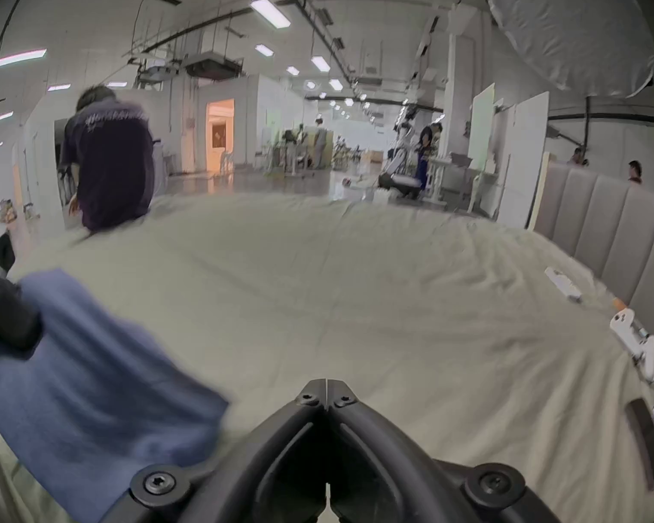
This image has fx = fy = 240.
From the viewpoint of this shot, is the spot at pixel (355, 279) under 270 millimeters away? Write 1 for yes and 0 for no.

0

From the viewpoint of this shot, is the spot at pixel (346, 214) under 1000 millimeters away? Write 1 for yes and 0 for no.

1

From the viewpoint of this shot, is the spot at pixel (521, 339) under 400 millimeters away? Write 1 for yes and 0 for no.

1

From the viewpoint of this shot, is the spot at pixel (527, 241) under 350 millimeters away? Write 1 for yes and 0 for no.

0

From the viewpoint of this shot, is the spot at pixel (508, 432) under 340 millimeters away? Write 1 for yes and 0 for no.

1

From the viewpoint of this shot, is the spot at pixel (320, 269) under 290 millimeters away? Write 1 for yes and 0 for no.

0

